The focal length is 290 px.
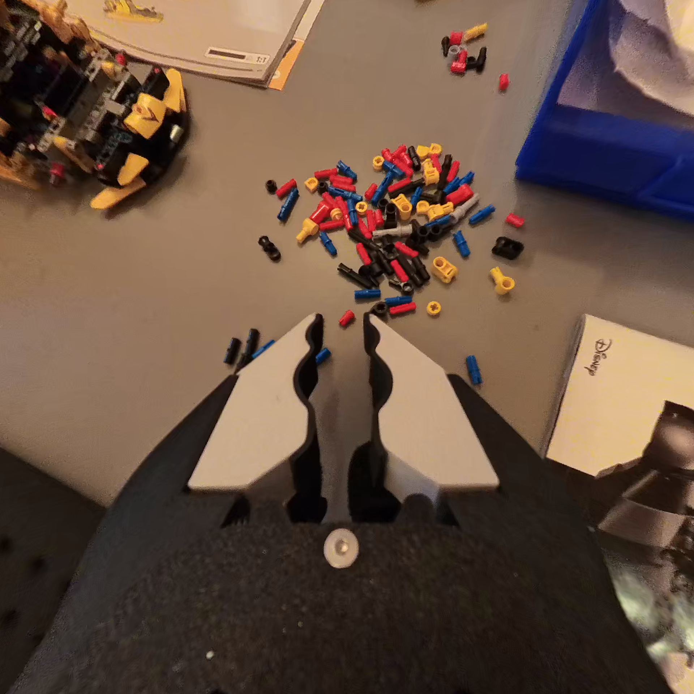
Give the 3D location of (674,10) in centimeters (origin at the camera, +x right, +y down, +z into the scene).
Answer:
(13.5, -13.8, 12.0)

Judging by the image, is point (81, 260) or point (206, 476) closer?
point (206, 476)

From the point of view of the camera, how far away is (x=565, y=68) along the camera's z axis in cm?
11.9

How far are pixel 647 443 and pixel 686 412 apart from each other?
0.082ft

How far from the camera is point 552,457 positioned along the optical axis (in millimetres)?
147

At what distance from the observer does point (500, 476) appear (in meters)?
0.065

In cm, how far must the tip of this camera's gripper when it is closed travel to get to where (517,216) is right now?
12.9

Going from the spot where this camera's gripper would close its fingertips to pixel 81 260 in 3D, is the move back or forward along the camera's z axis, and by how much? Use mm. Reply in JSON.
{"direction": "forward", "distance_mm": 48}

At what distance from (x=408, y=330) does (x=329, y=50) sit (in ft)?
0.752

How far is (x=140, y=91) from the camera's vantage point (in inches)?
7.70

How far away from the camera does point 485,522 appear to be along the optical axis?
0.057m

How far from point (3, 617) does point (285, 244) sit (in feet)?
0.768

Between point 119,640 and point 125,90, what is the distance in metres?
0.286

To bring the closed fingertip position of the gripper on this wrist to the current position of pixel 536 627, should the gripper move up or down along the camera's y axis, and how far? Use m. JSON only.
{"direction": "down", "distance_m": 0.055}

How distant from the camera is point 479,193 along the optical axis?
0.187m

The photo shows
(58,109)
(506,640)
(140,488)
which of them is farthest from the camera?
(58,109)

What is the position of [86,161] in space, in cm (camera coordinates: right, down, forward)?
(-18.3, -13.0, 20.5)

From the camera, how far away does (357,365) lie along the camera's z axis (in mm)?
170

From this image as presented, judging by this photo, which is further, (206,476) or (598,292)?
(598,292)

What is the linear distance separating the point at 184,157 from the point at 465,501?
10.58 inches

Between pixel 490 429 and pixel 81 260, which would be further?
pixel 81 260

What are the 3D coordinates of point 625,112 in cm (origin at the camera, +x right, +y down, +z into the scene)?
(14.1, -11.9, 14.8)

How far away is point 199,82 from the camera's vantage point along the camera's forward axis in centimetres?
22.7

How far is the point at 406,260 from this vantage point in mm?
176

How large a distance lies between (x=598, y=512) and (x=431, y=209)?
0.599ft

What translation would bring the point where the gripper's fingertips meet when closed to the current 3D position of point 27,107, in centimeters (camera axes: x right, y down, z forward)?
(-21.5, -14.7, 4.5)

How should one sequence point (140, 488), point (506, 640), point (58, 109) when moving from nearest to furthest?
point (506, 640) → point (140, 488) → point (58, 109)
